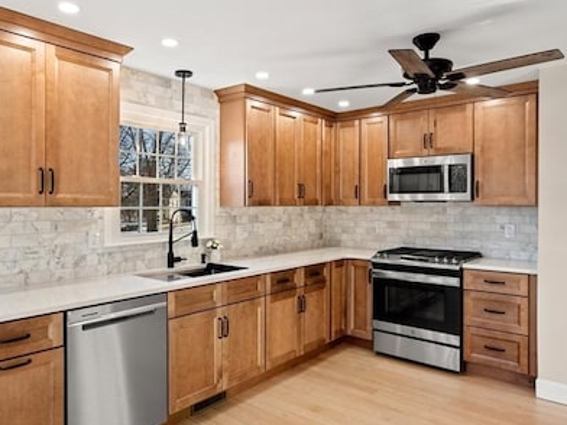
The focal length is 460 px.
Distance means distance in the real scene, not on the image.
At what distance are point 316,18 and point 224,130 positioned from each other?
1.78 metres

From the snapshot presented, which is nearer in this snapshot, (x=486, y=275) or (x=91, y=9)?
(x=91, y=9)

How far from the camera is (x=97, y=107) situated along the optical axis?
280 centimetres

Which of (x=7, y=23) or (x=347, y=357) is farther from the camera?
(x=347, y=357)

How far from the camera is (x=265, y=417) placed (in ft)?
10.4

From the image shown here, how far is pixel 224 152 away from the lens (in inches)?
164

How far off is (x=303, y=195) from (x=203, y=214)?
116 centimetres

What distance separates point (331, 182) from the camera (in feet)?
17.0

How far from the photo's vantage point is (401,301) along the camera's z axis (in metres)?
4.33

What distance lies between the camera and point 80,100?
107 inches

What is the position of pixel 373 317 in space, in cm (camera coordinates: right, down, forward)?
(85, 100, 450)

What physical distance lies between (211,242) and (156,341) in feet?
4.12

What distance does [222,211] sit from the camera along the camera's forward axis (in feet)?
13.9

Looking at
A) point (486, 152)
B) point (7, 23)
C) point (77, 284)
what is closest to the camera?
point (7, 23)

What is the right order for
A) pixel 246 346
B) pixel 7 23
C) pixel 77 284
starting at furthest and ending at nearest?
pixel 246 346 > pixel 77 284 > pixel 7 23

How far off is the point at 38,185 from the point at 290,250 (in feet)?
9.76

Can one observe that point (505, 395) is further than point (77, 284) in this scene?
Yes

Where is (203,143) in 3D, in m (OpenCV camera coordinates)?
(-0.73, -0.62, 4.07)

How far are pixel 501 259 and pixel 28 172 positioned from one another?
4007 mm

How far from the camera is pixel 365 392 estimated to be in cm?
364

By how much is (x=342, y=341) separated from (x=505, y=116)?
2.66m

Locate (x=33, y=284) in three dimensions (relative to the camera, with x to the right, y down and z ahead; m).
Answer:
(-1.59, 0.46, 2.82)

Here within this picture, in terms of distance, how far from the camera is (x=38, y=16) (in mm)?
2418
